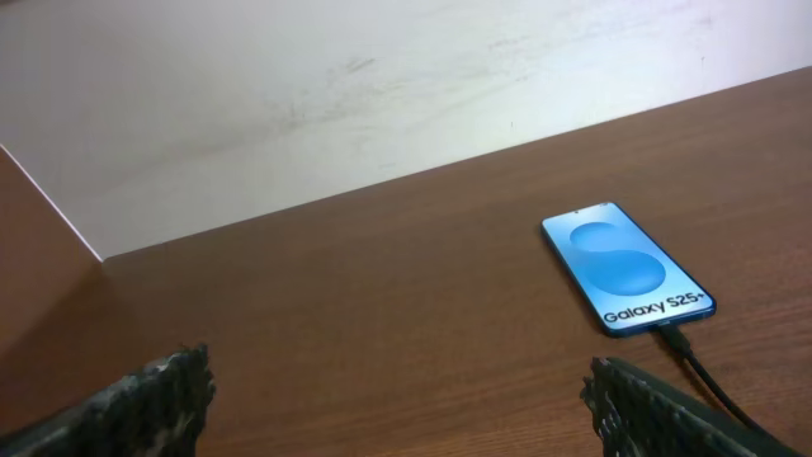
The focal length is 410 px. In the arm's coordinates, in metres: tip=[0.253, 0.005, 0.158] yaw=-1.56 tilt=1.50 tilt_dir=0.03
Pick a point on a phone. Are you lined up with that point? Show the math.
Phone: at (641, 291)
Where the gripper would land if it went straight down: below the picture
Error right in the picture ≈ 0.134 m
Error up in the picture ≈ 0.177 m
Picture right, in the arm's axes = (cos(yaw), sin(yaw)) = (cos(-1.56), sin(-1.56)) = (0.011, -1.000)
Picture up, in the arm's axes = (-sin(yaw), cos(yaw)) = (1.000, 0.011)
Move = error right · picture right + error up · picture up = 0.134 · (0.011, -1.000) + 0.177 · (1.000, 0.011) = (0.178, -0.132) m
Target = tip + move = (0.253, 0.005) + (0.178, -0.132) = (0.431, -0.127) m
Distance to move = √(0.178² + (-0.132)²) = 0.222 m
Lined up (within 0.02 m)? 0.222 ≥ 0.02, so no
